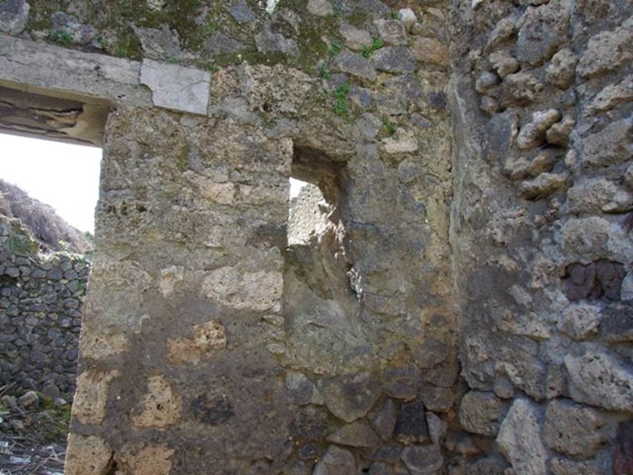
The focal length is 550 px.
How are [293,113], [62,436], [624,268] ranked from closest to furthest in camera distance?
[624,268], [293,113], [62,436]

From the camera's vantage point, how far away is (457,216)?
8.52ft

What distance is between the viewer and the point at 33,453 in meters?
4.92

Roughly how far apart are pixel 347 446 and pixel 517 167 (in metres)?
1.37

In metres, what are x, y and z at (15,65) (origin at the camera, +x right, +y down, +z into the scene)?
(-1.15, -0.66, 2.12)

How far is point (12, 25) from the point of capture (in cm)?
213

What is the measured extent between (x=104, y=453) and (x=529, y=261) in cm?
179

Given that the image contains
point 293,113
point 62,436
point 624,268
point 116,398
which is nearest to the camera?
point 624,268

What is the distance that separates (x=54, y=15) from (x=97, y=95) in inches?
14.0

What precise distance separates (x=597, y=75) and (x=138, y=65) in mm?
1777

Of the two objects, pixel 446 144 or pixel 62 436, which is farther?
pixel 62 436

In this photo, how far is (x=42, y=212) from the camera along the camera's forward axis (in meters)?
11.0

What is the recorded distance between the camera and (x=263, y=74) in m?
2.48

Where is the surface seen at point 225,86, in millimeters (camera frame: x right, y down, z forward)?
(-401, -661, 2422)

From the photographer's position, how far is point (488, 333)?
2357 mm

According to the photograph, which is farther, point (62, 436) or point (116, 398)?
point (62, 436)

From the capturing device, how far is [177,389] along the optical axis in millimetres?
2172

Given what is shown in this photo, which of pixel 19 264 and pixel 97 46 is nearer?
pixel 97 46

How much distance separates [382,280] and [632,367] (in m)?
1.07

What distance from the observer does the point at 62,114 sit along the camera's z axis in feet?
7.83

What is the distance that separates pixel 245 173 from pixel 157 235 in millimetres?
457

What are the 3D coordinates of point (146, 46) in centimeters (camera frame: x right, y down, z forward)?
(-72, -80, 233)

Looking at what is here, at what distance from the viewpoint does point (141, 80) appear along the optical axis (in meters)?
2.30
